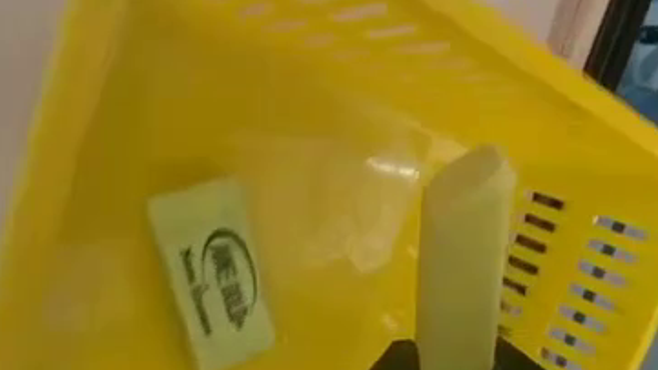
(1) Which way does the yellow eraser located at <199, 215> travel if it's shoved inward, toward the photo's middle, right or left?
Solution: right
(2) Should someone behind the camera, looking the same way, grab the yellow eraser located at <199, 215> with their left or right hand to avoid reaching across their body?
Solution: left
